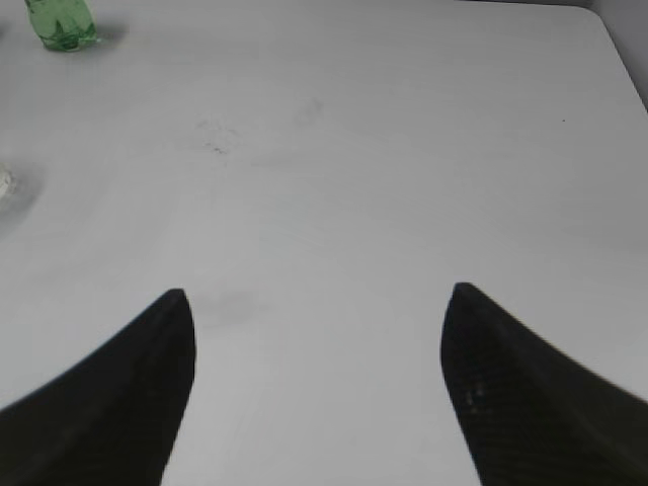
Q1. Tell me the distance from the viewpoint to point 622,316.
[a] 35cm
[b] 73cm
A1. [a] 35cm

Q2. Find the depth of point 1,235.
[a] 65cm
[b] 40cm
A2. [b] 40cm

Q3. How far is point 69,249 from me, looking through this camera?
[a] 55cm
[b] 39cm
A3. [b] 39cm

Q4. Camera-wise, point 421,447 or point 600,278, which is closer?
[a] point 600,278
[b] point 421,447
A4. [b] point 421,447

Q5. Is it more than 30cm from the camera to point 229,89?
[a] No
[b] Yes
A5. [b] Yes

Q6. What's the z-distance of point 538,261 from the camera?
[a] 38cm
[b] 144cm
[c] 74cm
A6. [a] 38cm

